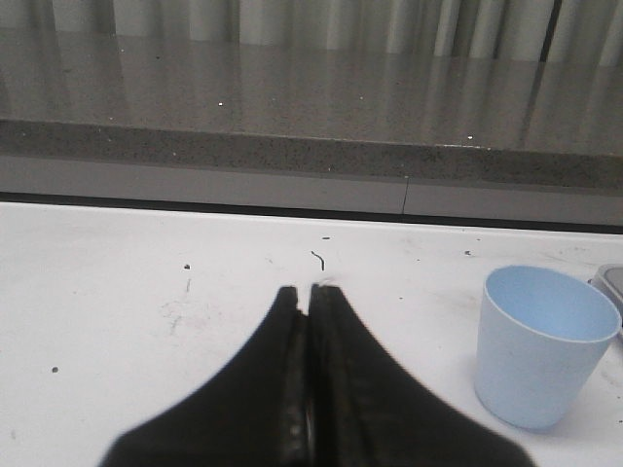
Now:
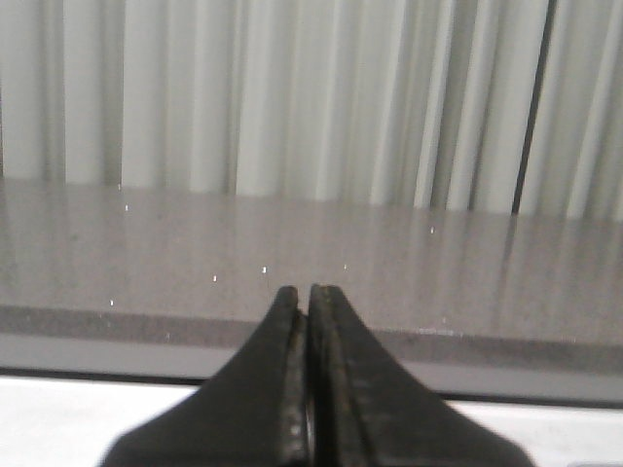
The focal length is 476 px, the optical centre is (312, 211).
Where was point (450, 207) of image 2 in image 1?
[473, 56]
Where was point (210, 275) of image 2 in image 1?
[216, 101]
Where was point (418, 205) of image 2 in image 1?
[438, 54]
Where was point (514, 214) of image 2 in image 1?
[542, 62]
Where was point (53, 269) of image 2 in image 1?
[45, 93]
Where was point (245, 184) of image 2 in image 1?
[249, 35]
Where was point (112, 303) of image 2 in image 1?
[111, 119]
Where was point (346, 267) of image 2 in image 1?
[361, 98]
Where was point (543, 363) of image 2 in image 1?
[574, 179]
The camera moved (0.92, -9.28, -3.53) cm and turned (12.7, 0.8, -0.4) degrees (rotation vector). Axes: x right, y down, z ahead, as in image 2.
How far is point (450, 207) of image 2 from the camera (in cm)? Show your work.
Match in image 1: (473, 56)
Lens distortion: small
Corrected for the turn = (473, 56) rotated by (-12.7, -0.8, 0.4) degrees = (459, 168)
Disparity in y = 168 − 207 = -39 px
Pixels from centre = 168 − 211 = -43 px
Depth = (focal length × move down − pixels from centre × move ahead) ÷ disparity = (476 × (-9.28) − (-43) × (-3.53)) ÷ (-39) = (-4417.28 − 151.79) ÷ (-39) = -4569.07 ÷ (-39) = 117.2 cm
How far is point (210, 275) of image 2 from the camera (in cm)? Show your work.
Match in image 1: (216, 101)
Lens distortion: small
Corrected for the turn = (216, 101) rotated by (-12.7, -0.8, 0.4) degrees = (212, 208)
Disparity in y = 208 − 275 = -67 px
Pixels from centre = 208 − 211 = -3 px
Depth = (focal length × move down − pixels from centre × move ahead) ÷ disparity = (476 × (-9.28) − (-3) × (-3.53)) ÷ (-67) = (-4417.28 − 10.59) ÷ (-67) = -4427.87 ÷ (-67) = 66.1 cm
